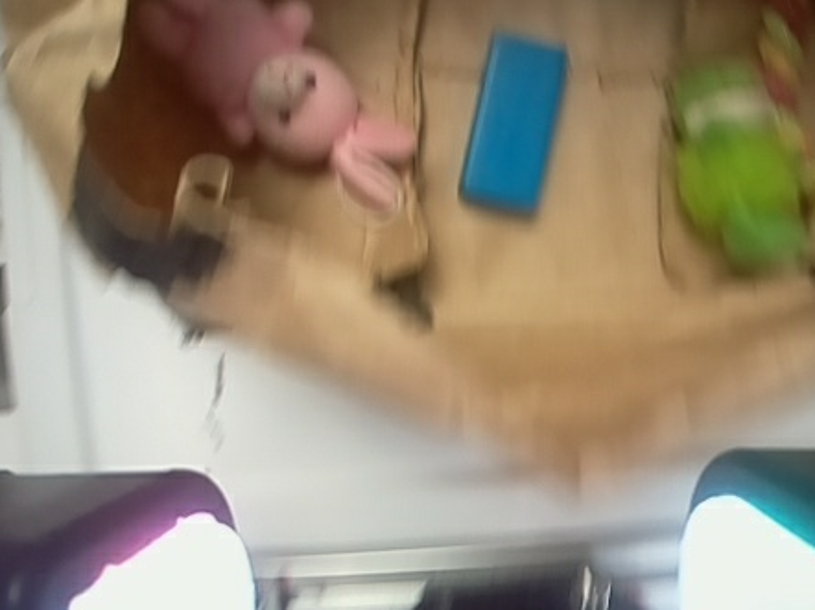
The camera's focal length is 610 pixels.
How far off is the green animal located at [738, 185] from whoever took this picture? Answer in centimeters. 21.2 cm, roughly.
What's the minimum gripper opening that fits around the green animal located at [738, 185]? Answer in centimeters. About 4.2 cm across.
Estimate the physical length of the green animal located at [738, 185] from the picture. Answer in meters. I'd say 0.077 m.
